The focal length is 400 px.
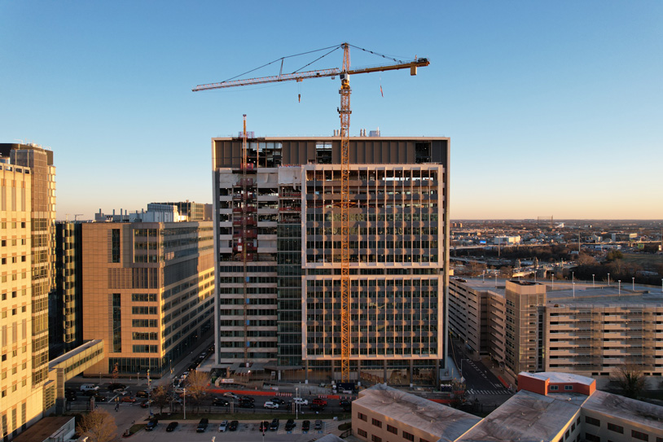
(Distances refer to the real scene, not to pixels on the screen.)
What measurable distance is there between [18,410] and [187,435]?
25.0 meters

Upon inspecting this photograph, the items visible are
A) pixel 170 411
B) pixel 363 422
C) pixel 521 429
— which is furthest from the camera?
pixel 170 411

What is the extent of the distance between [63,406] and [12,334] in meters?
22.5

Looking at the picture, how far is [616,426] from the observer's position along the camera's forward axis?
57344 millimetres

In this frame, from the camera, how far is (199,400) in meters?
77.8

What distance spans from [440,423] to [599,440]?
2404 cm

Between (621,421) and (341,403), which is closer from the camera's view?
(621,421)

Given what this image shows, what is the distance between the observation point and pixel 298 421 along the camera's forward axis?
71812 mm

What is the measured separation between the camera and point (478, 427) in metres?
53.5

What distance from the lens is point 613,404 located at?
6188cm

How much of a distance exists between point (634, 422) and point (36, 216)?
309ft

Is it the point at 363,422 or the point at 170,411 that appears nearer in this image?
the point at 363,422

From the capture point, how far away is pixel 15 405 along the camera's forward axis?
59.5m

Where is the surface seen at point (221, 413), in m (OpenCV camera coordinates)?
(-20.54, 36.05, 75.38)

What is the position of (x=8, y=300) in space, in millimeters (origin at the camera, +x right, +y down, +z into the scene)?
(-47455, 11729, 59062)

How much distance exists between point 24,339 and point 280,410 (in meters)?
44.5

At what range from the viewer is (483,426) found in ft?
177

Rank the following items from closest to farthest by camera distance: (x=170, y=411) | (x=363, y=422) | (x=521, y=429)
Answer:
(x=521, y=429), (x=363, y=422), (x=170, y=411)

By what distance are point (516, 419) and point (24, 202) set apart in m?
79.9

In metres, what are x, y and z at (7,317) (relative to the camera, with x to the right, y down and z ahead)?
(-47.35, 14.17, 58.78)

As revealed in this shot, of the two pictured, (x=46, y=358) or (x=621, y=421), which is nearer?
(x=621, y=421)

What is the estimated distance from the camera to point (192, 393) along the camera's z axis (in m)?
76.6

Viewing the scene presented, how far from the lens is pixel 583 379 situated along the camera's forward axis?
224ft
